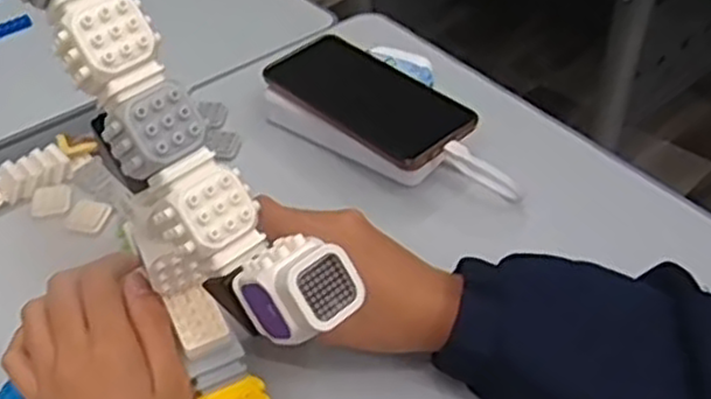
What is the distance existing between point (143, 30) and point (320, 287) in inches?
4.99

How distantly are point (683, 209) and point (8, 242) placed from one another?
47.4 cm

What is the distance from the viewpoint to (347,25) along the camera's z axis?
0.72 metres

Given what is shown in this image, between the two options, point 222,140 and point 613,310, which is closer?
point 613,310

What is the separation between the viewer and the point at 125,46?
0.30 meters

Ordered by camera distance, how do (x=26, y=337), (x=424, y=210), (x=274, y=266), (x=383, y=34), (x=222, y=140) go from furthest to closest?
1. (x=383, y=34)
2. (x=222, y=140)
3. (x=424, y=210)
4. (x=26, y=337)
5. (x=274, y=266)

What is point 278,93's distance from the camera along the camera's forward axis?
60.7 cm

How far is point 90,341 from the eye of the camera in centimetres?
35.3

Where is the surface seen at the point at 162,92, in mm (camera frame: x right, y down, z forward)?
(-77, -43, 308)

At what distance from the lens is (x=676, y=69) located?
1569 mm

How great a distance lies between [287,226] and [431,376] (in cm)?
12.0

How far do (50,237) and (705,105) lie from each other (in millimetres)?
1393

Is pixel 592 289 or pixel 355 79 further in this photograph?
pixel 355 79

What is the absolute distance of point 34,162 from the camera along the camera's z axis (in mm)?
578

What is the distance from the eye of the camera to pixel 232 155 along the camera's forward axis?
600mm

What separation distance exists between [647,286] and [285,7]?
467 mm

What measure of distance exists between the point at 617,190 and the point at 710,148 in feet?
3.74

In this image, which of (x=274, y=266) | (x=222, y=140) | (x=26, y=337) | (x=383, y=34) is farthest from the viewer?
(x=383, y=34)

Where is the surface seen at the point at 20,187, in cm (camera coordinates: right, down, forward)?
(-25.3, -0.9, 57.2)

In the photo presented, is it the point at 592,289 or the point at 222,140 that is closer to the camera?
the point at 592,289

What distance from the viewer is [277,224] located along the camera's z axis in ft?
1.36

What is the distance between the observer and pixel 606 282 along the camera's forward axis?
1.494ft

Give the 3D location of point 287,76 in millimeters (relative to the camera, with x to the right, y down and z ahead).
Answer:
(-53, -96, 607)
